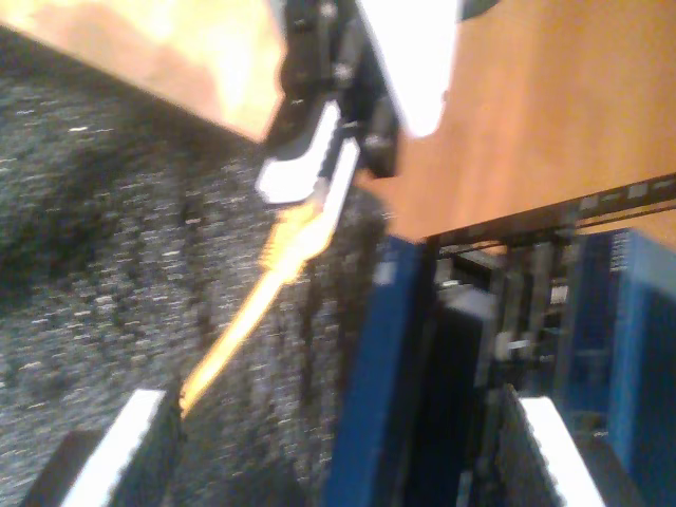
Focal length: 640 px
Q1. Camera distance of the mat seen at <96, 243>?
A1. It's 49.1 centimeters away.

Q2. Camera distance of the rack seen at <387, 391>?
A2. It's 63.5 centimeters away.

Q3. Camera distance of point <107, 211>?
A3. It's 49.7 centimeters away.

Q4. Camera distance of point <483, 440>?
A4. It's 59.1 centimeters away.

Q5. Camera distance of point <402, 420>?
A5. It's 63.4 centimeters away.

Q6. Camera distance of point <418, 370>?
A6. It's 64.9 centimeters away.

